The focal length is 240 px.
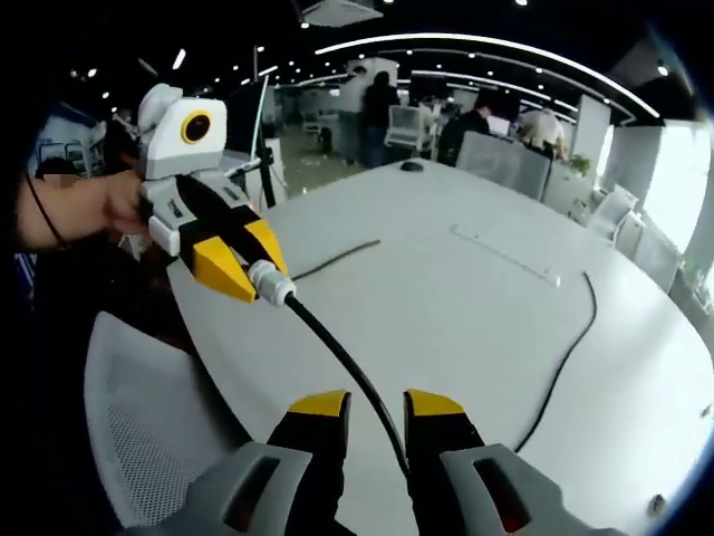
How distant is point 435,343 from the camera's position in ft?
1.054

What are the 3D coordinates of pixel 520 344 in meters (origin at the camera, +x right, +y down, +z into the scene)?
(0.246, 0.107, 0.313)

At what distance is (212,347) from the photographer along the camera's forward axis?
0.963 ft

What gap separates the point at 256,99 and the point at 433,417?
0.691 meters

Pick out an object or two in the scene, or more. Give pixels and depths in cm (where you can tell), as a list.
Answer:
- cable [335, 342]
- gland [271, 283]: 12.4 cm
- mesh chair seat [156, 448]

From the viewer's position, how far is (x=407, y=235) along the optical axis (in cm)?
52.9

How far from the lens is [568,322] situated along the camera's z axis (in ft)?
1.113

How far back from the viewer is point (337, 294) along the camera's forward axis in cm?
38.7

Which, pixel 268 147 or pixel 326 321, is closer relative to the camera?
pixel 326 321

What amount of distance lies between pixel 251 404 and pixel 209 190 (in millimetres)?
248

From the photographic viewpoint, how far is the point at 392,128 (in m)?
2.582

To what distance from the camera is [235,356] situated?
0.946 ft

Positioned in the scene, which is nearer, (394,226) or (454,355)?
(454,355)

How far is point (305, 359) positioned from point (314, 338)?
3.4 cm

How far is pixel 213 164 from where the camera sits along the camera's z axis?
0.158 meters

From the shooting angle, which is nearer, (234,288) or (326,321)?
(234,288)

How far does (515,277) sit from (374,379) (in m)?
0.367

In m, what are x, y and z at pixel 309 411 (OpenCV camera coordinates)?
(-0.023, 0.053, 0.081)
